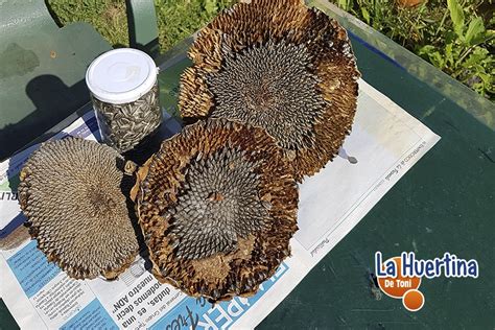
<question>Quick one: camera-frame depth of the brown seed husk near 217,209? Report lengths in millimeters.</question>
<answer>889 mm</answer>
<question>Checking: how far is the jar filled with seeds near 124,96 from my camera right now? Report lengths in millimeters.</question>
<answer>898 mm</answer>
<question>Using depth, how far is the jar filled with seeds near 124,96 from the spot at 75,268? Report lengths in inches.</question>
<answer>8.1 in</answer>
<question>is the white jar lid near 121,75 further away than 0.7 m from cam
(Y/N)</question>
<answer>Y</answer>
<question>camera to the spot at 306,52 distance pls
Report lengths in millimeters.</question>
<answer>985 mm</answer>
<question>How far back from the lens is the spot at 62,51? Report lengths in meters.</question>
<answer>1.226 m</answer>
